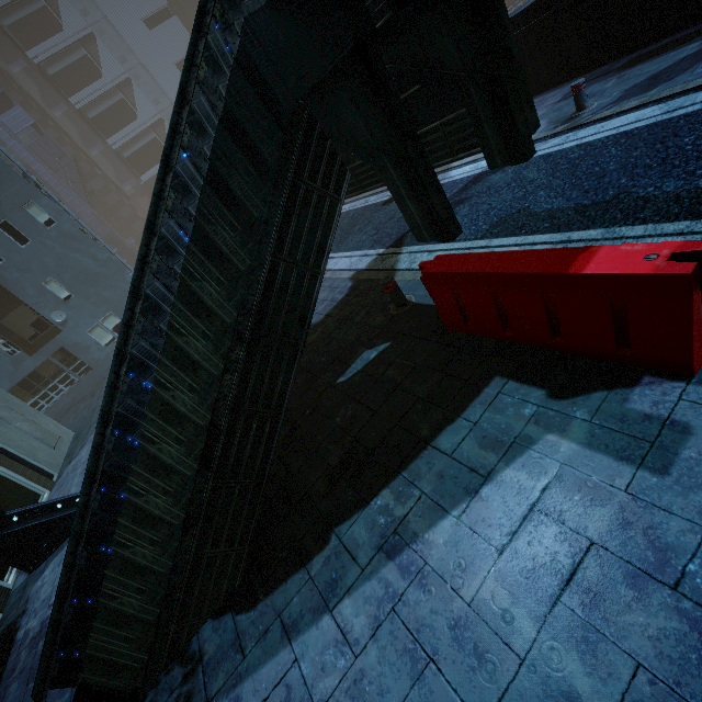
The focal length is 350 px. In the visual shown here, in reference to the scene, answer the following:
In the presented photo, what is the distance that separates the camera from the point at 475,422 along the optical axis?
135 inches

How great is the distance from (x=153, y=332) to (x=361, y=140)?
7.79ft

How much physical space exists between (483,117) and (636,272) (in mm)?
2149

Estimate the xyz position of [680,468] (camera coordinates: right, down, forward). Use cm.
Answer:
(215, 77, 229)

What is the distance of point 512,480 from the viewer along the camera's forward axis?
284 cm

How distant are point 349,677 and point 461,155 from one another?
506 cm

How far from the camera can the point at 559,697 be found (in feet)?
6.23

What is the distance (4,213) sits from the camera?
17078 millimetres

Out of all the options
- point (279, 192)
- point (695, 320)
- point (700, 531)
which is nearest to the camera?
point (700, 531)

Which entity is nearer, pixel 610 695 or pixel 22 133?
pixel 610 695

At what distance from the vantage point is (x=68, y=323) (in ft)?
62.7

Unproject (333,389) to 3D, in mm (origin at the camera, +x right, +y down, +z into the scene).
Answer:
(-255, 583, 5258)

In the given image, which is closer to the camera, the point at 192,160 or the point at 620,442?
the point at 620,442

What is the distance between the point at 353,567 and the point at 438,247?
5.62 meters

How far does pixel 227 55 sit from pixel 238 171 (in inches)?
33.3

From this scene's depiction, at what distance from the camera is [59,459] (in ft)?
36.9

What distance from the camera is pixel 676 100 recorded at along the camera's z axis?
18.6 feet

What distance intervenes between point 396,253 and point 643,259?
218 inches

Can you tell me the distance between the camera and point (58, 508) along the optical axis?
22.6 ft

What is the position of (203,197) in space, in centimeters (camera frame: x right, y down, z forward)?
(-123, -128, 293)

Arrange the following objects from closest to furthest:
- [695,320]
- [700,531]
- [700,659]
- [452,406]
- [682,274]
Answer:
[700,659]
[700,531]
[682,274]
[695,320]
[452,406]

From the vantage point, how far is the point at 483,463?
3.09 meters

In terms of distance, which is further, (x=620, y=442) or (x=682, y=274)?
(x=620, y=442)
